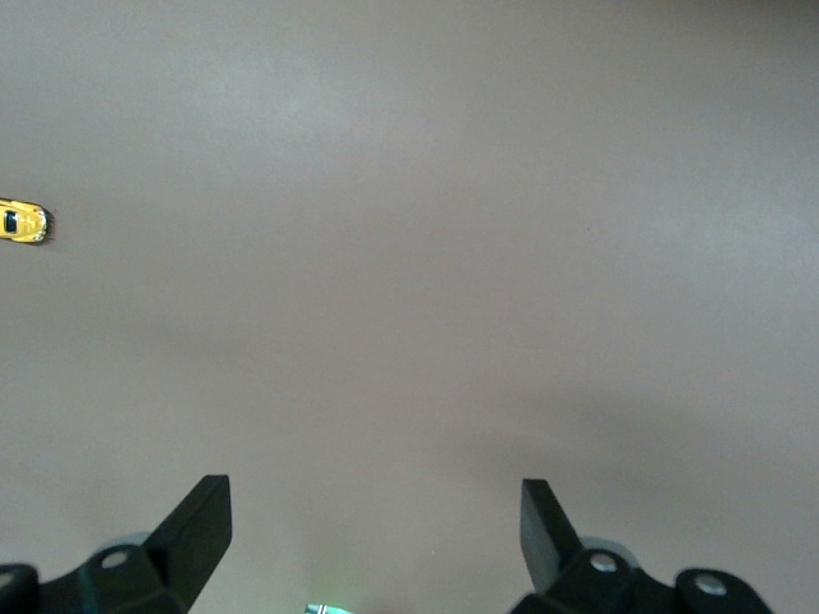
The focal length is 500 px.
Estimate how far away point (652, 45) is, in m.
0.506
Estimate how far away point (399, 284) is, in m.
0.569
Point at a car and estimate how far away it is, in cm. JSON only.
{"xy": [23, 221], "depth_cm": 57.0}
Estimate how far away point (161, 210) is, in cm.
57.7
